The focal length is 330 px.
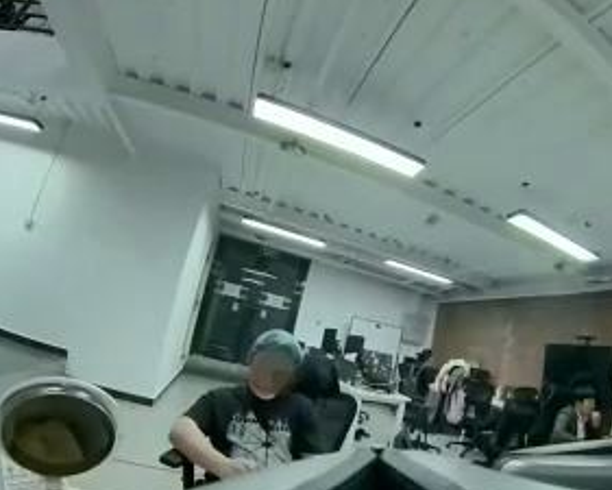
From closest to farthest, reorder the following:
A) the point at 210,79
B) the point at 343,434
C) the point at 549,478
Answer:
the point at 549,478
the point at 343,434
the point at 210,79

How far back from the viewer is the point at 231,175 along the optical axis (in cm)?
424.1

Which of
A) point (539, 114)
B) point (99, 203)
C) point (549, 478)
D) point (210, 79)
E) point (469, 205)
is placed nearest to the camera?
point (549, 478)

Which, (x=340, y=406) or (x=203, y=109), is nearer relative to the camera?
(x=340, y=406)

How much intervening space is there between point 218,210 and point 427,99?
11.909 feet

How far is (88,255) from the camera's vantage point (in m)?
3.490

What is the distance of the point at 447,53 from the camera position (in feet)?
5.543

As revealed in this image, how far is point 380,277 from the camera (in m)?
4.770

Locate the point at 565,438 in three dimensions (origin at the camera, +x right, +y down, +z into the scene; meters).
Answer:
(2.093, 1.579, 1.875)

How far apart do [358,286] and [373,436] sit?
2.099 m

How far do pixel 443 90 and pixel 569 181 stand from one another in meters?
1.420

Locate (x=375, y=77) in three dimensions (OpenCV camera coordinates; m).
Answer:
(0.423, -1.123, 2.070)

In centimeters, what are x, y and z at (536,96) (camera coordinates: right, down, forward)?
(137.8, -98.5, 168.1)

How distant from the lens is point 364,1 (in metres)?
1.568

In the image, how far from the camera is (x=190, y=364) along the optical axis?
4.930 metres

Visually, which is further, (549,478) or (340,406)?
(340,406)

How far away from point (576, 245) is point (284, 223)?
3631 mm

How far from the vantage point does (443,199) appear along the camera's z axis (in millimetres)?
3112

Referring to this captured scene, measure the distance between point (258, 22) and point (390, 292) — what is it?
12.590ft

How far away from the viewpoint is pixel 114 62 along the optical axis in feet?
8.348

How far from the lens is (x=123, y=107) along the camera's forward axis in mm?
2999

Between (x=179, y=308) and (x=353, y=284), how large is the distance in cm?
235.3
